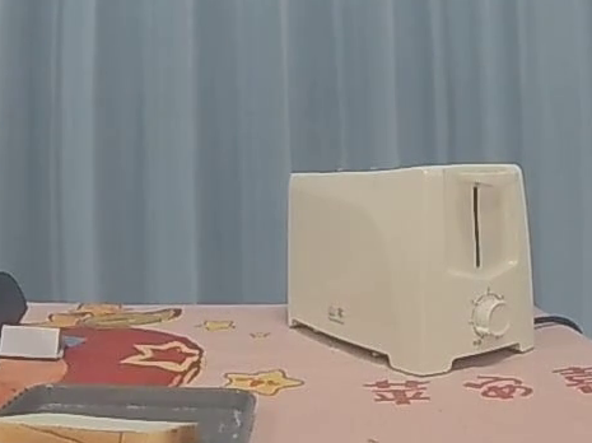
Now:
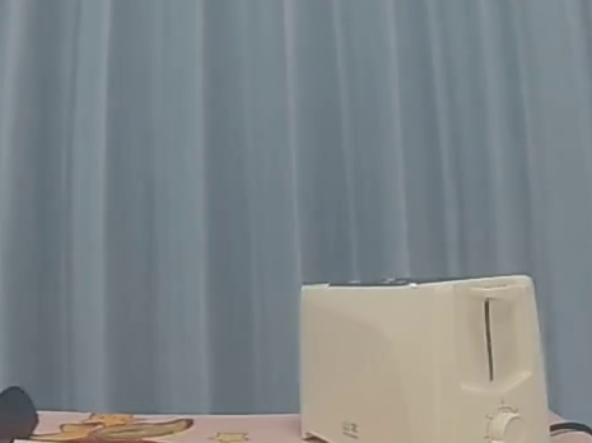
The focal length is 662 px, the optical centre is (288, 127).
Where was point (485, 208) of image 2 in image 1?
[476, 113]
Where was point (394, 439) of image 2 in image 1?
[379, 324]
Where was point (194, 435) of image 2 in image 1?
[181, 323]
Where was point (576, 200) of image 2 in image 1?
[566, 107]
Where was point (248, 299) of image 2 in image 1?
[238, 198]
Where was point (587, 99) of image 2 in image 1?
[582, 7]
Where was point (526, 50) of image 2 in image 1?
out of view
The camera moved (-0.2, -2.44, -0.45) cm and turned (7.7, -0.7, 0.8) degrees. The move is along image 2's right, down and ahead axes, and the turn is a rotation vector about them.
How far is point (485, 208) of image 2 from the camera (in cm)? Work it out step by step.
Match in image 1: (476, 113)
Lens distortion: small
Without the rotation = (476, 113) rotated by (-7.7, 0.7, -0.8) degrees = (486, 200)
Disparity in y = 200 - 208 = -8 px, too small to triangulate
Estimated depth ~ 127.4 cm
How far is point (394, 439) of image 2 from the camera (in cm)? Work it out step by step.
Match in image 1: (379, 324)
Lens distortion: too large to triangulate
Estimated depth ~ 50.3 cm
